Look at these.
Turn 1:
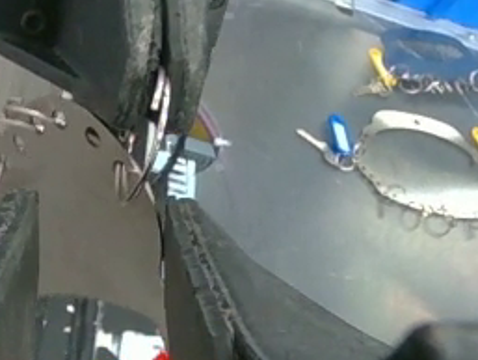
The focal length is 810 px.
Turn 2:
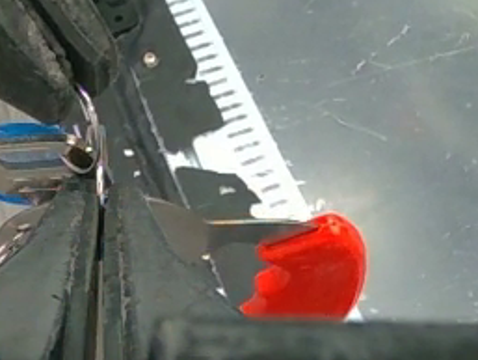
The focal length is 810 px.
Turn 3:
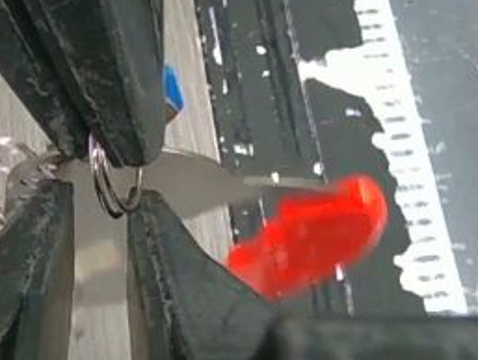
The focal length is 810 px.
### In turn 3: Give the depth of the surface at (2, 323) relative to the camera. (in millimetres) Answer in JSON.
{"estimate_mm": 82}

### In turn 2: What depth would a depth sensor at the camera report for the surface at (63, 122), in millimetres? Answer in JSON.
{"estimate_mm": 136}

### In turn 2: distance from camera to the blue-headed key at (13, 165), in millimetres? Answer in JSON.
{"estimate_mm": 146}

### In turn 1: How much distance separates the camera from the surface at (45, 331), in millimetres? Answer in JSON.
{"estimate_mm": 568}

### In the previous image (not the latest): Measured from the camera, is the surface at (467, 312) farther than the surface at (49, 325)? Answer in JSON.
{"estimate": true}

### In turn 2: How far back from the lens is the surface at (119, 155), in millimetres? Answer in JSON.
{"estimate_mm": 527}

